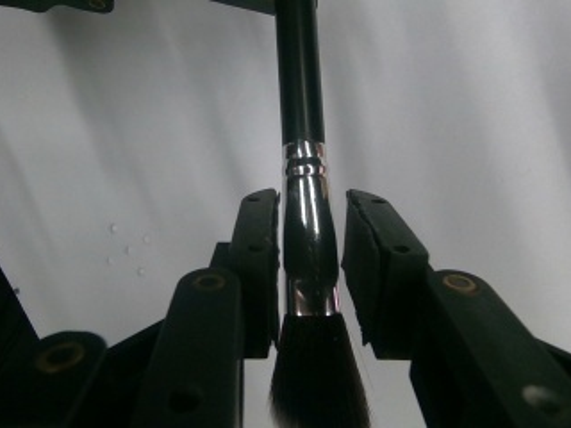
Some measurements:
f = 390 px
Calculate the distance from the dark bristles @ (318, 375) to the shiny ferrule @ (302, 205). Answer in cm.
3.9 cm
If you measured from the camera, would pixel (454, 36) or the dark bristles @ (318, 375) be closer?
The dark bristles @ (318, 375)
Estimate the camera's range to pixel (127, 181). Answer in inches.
6.5 in
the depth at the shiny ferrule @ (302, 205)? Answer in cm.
9.3 cm
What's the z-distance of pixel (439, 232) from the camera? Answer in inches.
6.7 in
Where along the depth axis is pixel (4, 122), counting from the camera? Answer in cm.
16.0 cm
